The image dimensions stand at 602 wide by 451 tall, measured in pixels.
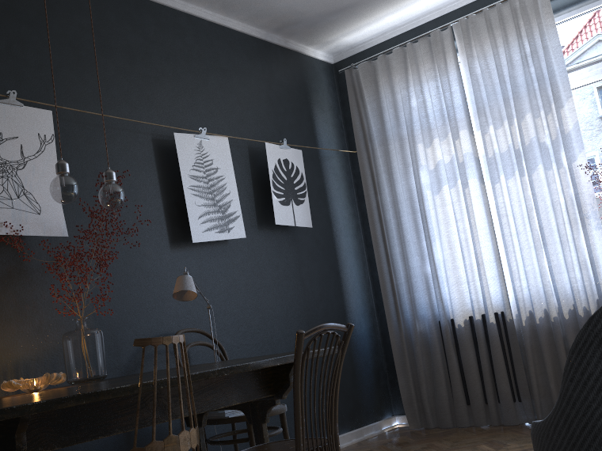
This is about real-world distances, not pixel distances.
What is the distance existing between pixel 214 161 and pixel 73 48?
41.4 inches

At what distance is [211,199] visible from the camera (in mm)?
4205

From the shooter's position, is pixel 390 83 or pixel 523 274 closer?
pixel 523 274

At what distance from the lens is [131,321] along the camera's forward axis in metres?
3.66

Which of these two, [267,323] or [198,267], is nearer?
[198,267]

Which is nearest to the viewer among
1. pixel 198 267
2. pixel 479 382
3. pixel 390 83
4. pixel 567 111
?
pixel 198 267

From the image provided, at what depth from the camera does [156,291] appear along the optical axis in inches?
151

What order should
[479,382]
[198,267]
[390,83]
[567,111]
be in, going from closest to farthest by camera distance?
1. [198,267]
2. [567,111]
3. [479,382]
4. [390,83]

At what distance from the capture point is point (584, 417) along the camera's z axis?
1111 millimetres

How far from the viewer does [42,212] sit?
326 cm

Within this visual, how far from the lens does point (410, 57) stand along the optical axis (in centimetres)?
519

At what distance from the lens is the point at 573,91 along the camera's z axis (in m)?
4.88

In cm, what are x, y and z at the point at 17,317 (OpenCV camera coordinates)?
(-129, 42, 316)

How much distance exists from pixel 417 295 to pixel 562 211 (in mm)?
1191

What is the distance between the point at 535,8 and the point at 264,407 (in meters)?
3.20

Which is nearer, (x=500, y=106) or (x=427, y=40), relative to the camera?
(x=500, y=106)

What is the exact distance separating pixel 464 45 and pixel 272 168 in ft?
5.21

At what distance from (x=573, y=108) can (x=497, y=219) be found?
0.85 m

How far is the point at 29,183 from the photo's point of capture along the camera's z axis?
3.25 m

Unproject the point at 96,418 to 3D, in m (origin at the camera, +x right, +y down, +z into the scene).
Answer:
(-0.66, 0.62, 2.23)

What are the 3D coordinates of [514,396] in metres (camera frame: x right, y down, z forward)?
(1.41, 1.13, 4.70)

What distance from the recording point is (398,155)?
5.23m

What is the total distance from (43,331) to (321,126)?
2933mm
